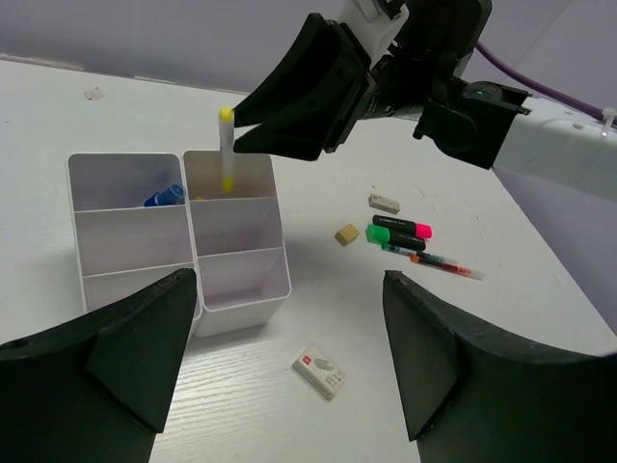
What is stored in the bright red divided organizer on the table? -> The divided organizer is white or pale grey, not red, and a blue item can be seen in one of its compartments.
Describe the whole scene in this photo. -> A robot arm with a black gripper reaches over a white table, holding a slim white item with yellow ends above a pale divided organizer. Markers, thin pens and small blocks lie scattered on the table. Dark gripper fingers show at the bottom edge of the view.
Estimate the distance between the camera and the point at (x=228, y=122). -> About 31.5 cm
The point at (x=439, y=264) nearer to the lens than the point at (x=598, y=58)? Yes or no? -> Yes
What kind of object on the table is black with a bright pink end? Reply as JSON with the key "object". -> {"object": "marker"}
